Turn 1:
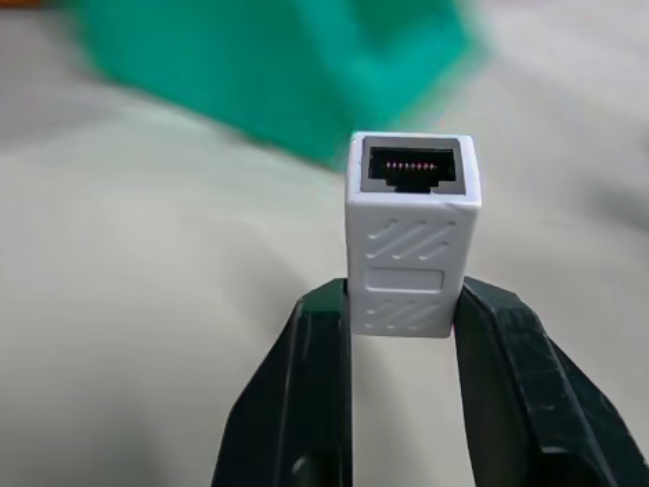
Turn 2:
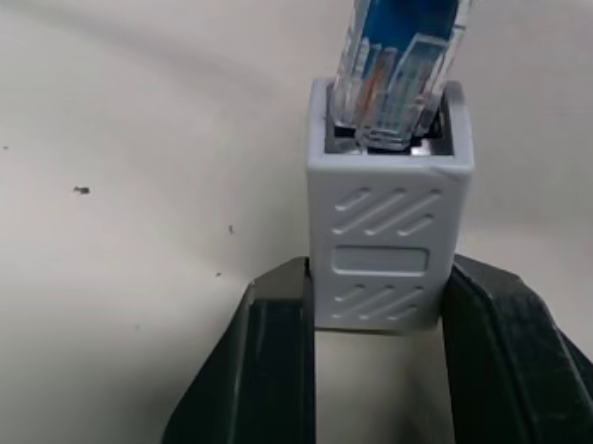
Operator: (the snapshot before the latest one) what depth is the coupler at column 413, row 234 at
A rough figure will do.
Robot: 88 mm
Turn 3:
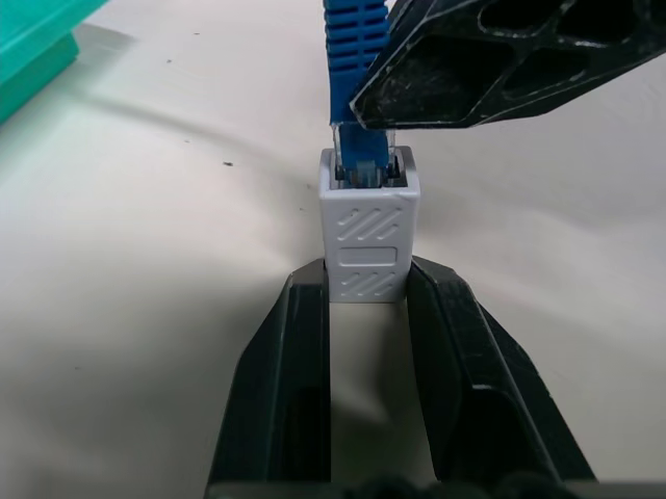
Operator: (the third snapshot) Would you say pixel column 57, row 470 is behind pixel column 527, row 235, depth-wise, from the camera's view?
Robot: no
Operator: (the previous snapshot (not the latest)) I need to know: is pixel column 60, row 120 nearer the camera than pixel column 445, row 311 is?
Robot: no
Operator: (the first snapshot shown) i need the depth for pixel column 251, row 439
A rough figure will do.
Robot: 63 mm
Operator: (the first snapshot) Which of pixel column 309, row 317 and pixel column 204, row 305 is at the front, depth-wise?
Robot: pixel column 309, row 317
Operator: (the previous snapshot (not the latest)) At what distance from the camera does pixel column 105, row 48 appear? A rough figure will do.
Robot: 161 mm
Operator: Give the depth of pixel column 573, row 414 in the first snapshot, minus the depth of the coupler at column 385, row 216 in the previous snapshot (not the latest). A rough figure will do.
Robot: -24 mm
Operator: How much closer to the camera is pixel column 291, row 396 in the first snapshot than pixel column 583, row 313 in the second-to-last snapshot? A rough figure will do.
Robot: 42 mm
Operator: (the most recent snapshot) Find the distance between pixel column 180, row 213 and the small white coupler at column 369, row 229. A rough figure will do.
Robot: 65 mm
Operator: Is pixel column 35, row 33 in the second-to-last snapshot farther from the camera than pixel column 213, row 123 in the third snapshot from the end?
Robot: no
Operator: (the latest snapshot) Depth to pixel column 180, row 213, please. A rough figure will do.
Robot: 124 mm
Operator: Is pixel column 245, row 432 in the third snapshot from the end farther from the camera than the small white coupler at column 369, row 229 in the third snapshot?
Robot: no
